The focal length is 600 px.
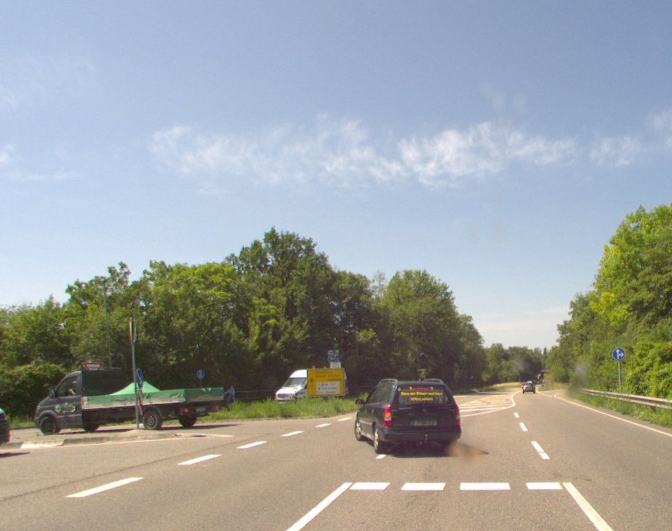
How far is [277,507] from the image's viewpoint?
23.0ft

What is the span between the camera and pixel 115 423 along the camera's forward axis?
24.6m

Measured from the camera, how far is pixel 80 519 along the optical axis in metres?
6.88

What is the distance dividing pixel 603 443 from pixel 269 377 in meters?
37.9

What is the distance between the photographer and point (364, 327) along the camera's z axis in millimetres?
62986

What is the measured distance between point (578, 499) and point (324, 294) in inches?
2044

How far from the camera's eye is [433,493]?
7380 millimetres

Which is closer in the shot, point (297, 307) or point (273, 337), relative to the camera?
point (273, 337)

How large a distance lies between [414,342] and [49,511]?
63620mm

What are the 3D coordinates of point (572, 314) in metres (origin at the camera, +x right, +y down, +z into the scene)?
(26.23, 4.99, 63.03)

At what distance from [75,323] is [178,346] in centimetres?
587

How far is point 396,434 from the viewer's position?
35.6 feet

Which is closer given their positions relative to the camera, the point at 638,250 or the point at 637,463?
the point at 637,463

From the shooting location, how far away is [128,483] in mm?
9352

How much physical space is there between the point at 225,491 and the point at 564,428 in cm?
1125

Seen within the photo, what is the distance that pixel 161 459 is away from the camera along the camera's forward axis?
1200cm

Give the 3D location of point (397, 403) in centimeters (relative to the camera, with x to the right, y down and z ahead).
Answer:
(118, 253, 1101)

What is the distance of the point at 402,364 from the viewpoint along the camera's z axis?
68383 mm

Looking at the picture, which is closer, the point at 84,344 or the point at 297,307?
the point at 84,344

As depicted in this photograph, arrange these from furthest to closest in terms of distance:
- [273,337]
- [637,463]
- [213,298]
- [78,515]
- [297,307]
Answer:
[297,307] > [273,337] > [213,298] > [637,463] > [78,515]

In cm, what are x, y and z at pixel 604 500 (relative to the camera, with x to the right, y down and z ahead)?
(320, 273, 641)

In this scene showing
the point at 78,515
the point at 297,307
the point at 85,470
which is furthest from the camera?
the point at 297,307

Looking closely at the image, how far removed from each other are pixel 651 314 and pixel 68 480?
99.9 ft
